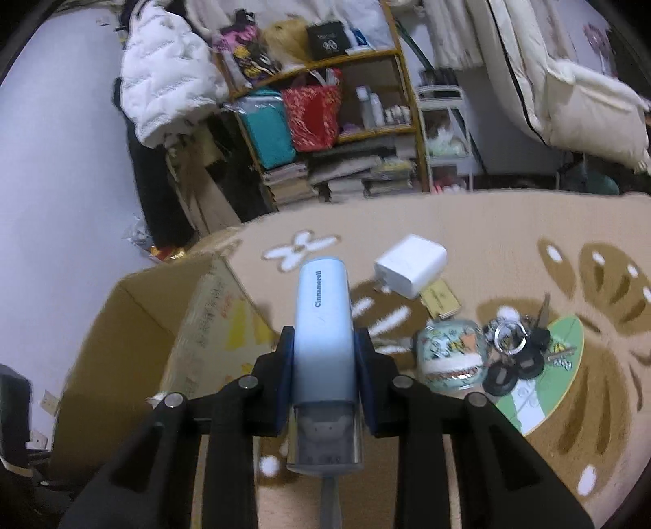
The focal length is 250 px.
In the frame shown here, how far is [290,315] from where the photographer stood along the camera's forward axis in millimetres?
257

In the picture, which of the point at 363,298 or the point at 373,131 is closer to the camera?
the point at 363,298

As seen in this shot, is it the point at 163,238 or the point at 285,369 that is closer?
the point at 285,369

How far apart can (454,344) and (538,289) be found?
0.134 m

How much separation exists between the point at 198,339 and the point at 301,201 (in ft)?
3.279

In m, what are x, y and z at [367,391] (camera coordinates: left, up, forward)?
(-0.014, -0.042, 0.078)

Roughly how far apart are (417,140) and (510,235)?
76.9cm

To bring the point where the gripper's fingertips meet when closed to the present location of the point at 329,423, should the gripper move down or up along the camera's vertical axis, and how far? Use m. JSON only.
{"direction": "down", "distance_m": 0.023}

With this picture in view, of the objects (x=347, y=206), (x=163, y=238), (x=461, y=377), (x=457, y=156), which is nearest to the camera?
(x=461, y=377)

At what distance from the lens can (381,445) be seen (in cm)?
14.4

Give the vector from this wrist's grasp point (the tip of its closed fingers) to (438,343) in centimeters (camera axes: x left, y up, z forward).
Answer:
(-8.1, -1.7, 3.5)

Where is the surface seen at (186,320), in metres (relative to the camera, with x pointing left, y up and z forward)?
(0.078, -0.028, 0.123)

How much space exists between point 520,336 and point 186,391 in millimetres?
242

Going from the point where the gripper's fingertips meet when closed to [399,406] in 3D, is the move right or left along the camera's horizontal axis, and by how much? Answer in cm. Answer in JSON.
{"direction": "right", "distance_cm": 2.2}

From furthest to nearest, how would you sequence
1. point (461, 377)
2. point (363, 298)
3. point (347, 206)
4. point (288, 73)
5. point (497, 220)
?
point (288, 73) → point (347, 206) → point (497, 220) → point (363, 298) → point (461, 377)

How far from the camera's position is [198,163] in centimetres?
88.8

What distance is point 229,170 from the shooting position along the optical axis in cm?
102.3

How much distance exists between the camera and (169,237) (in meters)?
0.921

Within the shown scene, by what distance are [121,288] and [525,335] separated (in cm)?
37.9

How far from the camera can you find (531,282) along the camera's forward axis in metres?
0.198

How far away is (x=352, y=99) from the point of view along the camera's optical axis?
87.7 centimetres

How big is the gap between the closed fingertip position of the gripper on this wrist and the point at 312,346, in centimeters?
2.6

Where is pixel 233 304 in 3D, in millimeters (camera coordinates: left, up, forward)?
(68, -26, 177)

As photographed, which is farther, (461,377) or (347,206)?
(347,206)

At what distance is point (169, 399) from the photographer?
0.063m

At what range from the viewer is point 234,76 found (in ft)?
2.369

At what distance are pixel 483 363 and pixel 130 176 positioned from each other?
4.451 ft
